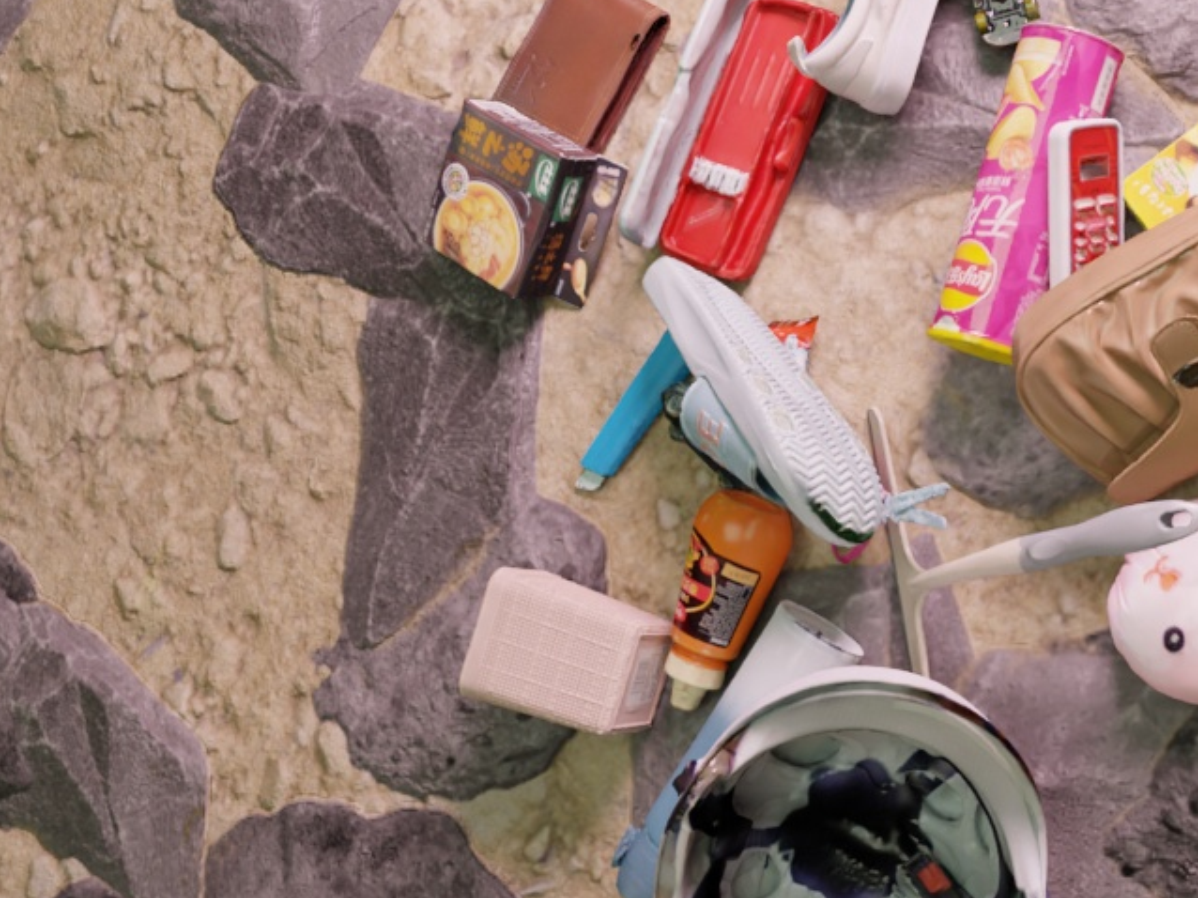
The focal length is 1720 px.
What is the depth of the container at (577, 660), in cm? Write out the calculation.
Edge pixels: (473, 627), (665, 681)
True size parallel to the image plane ≈ 13.4 cm
Apparent size = √((665 - 473)² + (681 - 627)²) = 199 px
Depth = focal length · true size / apparent size = 1720 · 13.4 / 199 = 115.8 cm
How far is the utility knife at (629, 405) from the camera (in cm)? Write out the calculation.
Edge pixels: (678, 349), (580, 491)
True size parallel to the image plane ≈ 12.1 cm
Apparent size = √((678 - 580)² + (491 - 349)²) = 173 px
Depth = focal length · true size / apparent size = 1720 · 12.1 / 173 = 120.3 cm
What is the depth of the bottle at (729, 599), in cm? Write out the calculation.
Edge pixels: (774, 503), (672, 706)
True size parallel to the image plane ≈ 15.1 cm
Apparent size = √((774 - 672)² + (706 - 503)²) = 227 px
Depth = focal length · true size / apparent size = 1720 · 15.1 / 227 = 114.4 cm
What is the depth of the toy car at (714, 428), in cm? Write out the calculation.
Edge pixels: (669, 386), (749, 488)
True size parallel to the image plane ≈ 8.9 cm
Apparent size = √((749 - 669)² + (488 - 386)²) = 130 px
Depth = focal length · true size / apparent size = 1720 · 8.9 / 130 = 117.8 cm
